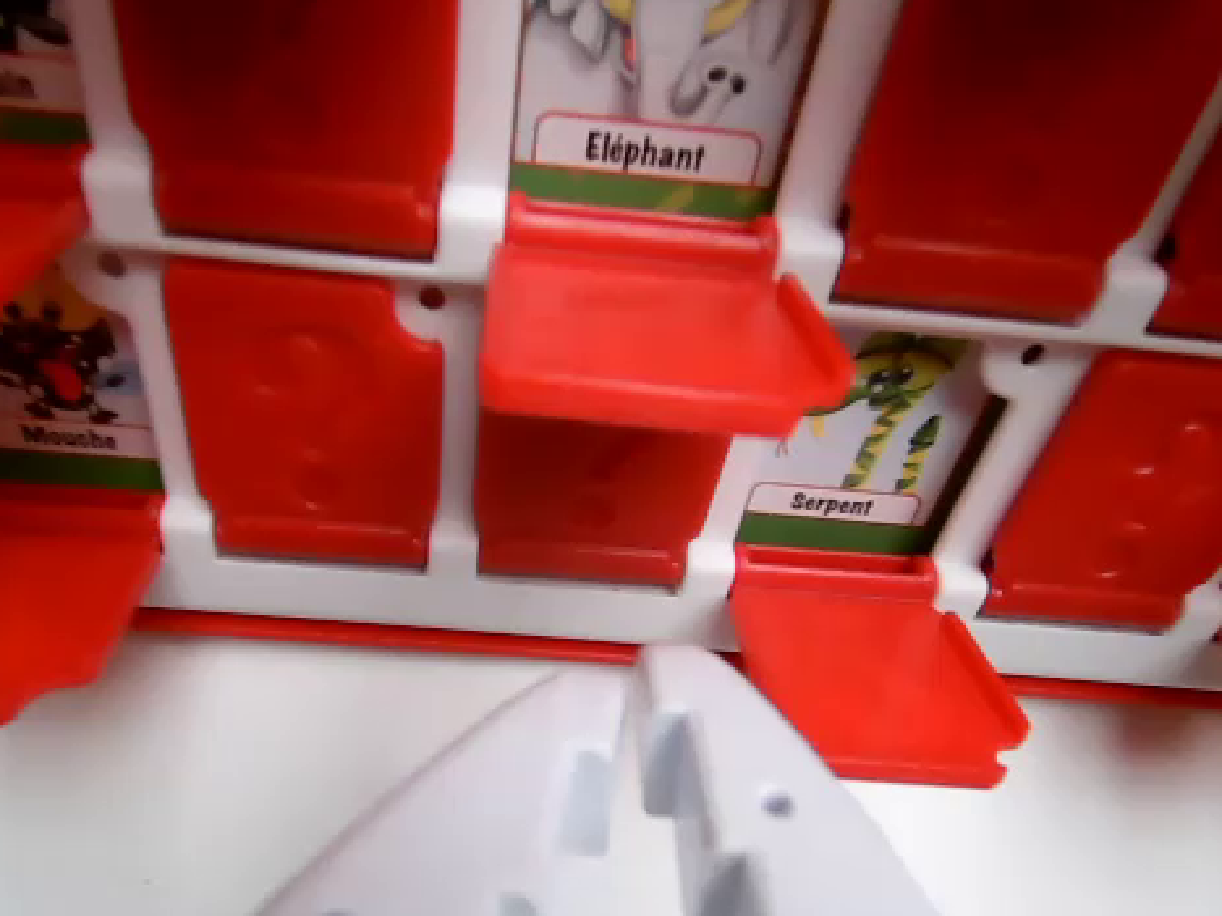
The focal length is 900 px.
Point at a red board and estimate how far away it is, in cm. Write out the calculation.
Pixel: (312, 396)
Edges: (187, 408), (440, 418)
Apparent span = sqrt((440 - 187)**2 + (418 - 408)**2) = 253 px
True span ~ 2.7 cm
Distance from the camera = focal length * true span / apparent span = 900 * 2.7 / 253 = 9.6 cm
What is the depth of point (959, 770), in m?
0.09
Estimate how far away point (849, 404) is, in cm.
10.4
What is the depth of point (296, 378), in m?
0.09
